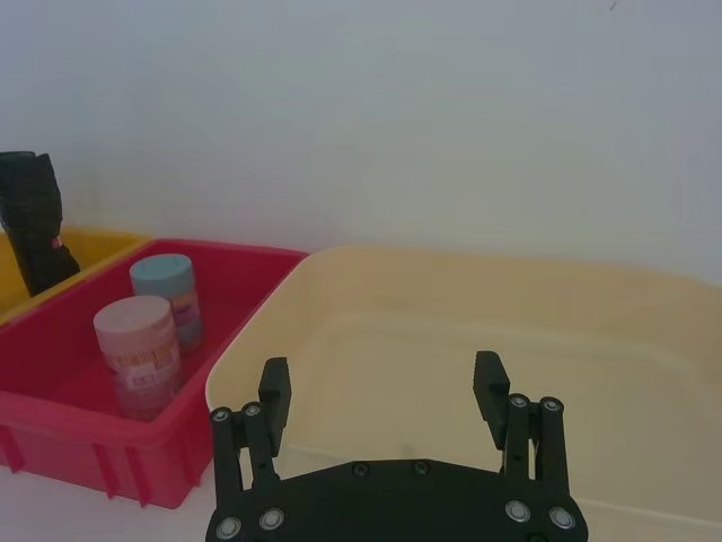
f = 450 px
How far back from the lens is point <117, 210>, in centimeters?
49.5 centimeters
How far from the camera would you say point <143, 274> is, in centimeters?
35.1 centimeters
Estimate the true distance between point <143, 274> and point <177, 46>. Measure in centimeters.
21.5 centimeters
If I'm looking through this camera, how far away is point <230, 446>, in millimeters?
136 millimeters
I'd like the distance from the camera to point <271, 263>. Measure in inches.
17.1 inches
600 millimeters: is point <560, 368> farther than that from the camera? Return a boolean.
False
